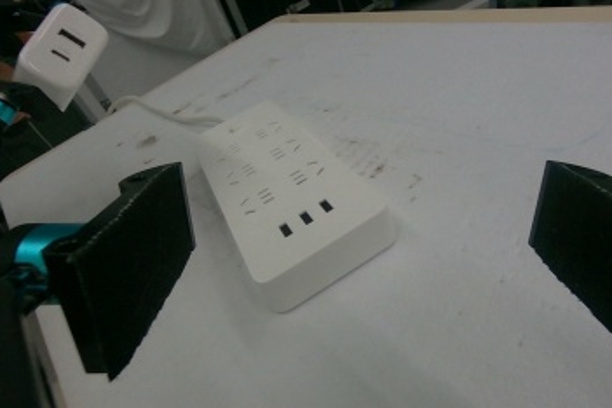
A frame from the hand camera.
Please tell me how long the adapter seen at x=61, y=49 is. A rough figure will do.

About 5 cm.

